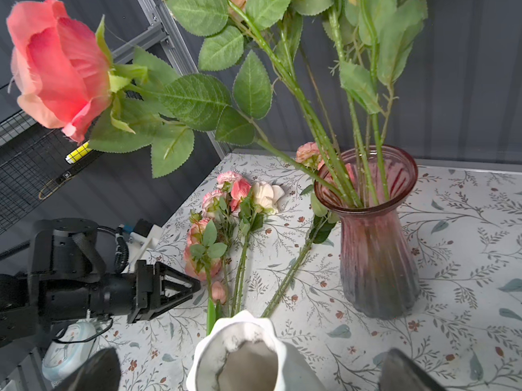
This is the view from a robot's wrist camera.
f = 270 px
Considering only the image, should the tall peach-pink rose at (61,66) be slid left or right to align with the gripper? right
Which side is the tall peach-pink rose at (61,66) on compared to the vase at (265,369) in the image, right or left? left
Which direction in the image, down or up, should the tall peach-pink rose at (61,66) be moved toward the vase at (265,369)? down
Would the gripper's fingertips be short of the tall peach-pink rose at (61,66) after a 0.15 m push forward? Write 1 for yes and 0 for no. 0
